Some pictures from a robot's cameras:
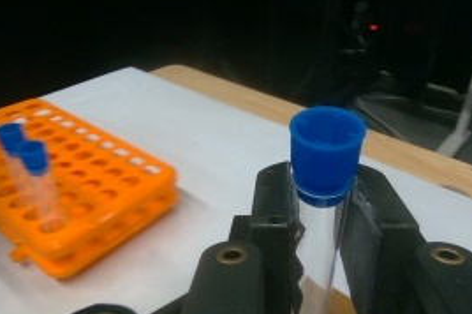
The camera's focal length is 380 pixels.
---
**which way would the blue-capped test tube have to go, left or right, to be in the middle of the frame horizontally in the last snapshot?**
right

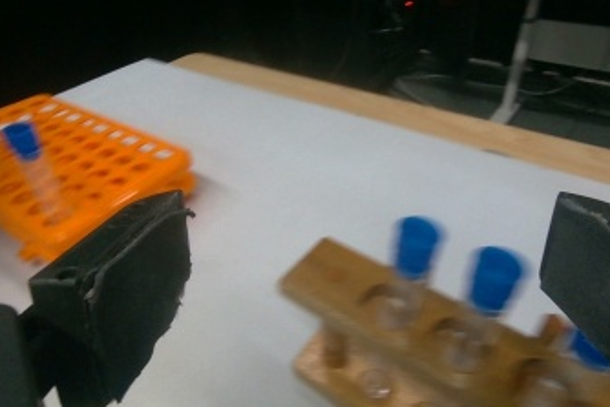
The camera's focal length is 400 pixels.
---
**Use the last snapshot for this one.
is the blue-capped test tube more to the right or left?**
right

